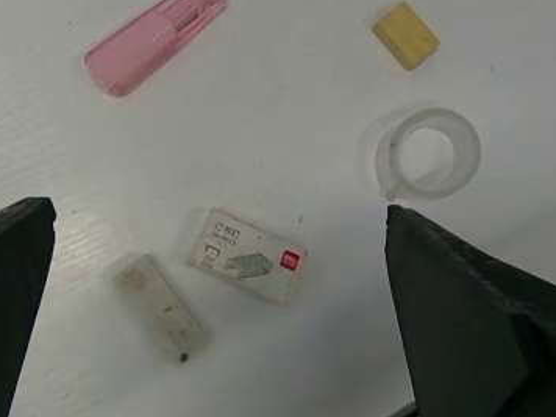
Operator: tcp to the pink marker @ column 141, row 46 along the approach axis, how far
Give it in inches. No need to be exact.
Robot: I'd say 6 in.
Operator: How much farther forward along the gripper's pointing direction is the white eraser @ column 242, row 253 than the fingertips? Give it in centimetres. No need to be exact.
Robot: 7 cm from the fingertips.
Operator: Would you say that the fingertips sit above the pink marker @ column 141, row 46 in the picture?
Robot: No.
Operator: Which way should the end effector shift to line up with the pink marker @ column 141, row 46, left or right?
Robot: I'd say left.
